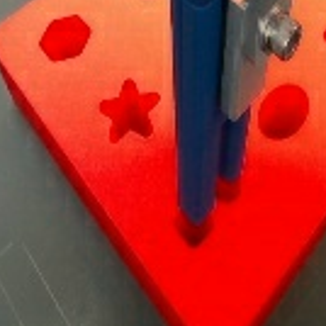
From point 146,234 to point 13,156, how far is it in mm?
140

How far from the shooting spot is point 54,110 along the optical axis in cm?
24.1

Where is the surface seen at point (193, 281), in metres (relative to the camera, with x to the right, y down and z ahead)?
(0.015, 0.044, 0.189)

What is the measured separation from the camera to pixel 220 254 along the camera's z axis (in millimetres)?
193

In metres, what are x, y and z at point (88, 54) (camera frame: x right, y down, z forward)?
(-0.049, -0.054, 0.259)

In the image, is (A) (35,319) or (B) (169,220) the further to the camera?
(A) (35,319)

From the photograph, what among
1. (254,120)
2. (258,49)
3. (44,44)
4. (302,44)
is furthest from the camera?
(44,44)

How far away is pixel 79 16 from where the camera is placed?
27.6 cm

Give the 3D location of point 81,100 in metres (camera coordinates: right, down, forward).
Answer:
(-0.050, -0.029, 0.242)

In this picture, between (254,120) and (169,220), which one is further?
(254,120)

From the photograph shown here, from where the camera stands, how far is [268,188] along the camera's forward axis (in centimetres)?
20.6

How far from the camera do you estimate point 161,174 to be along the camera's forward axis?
0.215 meters

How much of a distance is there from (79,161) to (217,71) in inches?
4.67

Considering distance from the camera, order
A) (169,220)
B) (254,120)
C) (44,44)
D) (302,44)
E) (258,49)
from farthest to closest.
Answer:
(44,44) → (302,44) → (254,120) → (169,220) → (258,49)

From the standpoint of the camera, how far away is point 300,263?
0.221 metres

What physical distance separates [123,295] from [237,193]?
0.285ft

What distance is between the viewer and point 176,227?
7.95 inches

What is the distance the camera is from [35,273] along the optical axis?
251 millimetres

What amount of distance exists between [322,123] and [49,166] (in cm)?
18.9

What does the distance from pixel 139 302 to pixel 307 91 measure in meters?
0.143

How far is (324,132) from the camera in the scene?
218mm

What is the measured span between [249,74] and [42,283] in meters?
0.178

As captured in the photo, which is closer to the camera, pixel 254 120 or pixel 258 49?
pixel 258 49
